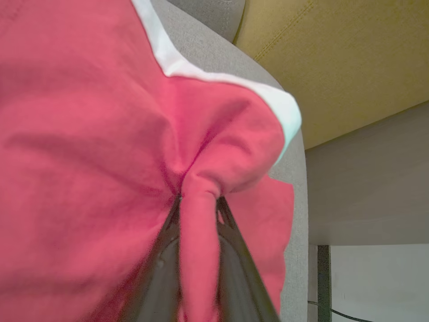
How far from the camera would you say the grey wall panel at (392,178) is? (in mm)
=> 419 mm.
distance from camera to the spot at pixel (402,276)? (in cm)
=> 56.9 cm.
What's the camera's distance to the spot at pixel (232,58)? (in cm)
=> 29.5 cm.
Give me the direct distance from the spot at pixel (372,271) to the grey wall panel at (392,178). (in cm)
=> 37.5 cm.
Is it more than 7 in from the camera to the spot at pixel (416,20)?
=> Yes.
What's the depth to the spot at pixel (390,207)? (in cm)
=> 40.8 cm.
